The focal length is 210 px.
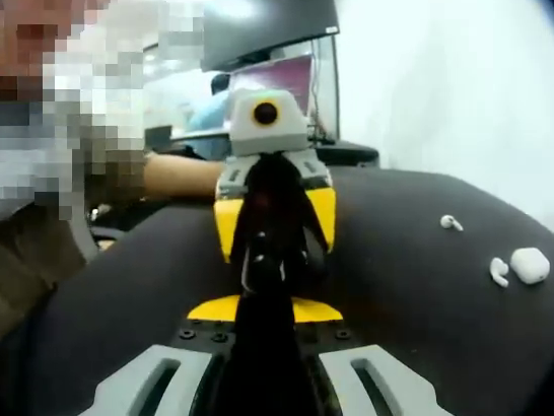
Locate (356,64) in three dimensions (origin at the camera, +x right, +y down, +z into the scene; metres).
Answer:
(0.641, -1.109, 1.314)

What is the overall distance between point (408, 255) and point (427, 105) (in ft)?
2.47

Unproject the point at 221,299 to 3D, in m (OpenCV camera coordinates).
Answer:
(-0.027, 0.047, 0.099)

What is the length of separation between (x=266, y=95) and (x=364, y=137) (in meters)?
1.44

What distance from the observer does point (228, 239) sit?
0.12 meters

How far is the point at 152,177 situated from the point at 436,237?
1.323 feet

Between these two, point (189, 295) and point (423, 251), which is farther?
point (423, 251)

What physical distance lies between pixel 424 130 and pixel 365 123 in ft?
2.48

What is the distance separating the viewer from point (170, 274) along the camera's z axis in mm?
148

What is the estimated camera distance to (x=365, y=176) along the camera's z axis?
1.567ft

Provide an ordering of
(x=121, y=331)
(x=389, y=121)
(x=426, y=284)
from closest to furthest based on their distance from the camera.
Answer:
(x=121, y=331) → (x=426, y=284) → (x=389, y=121)

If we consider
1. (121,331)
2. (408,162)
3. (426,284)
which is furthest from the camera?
(408,162)

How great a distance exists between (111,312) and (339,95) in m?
2.44

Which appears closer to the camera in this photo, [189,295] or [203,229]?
[189,295]

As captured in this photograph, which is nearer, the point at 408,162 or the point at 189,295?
the point at 189,295

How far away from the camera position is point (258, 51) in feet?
1.84

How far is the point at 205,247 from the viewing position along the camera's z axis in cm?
19.0

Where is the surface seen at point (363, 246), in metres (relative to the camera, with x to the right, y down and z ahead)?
(0.080, 0.036, 0.185)

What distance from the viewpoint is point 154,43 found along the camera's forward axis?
1881mm

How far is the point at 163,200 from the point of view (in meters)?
0.33

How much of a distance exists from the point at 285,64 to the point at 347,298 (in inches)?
27.99

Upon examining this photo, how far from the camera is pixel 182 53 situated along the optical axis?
1968 millimetres

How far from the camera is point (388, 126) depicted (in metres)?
0.99
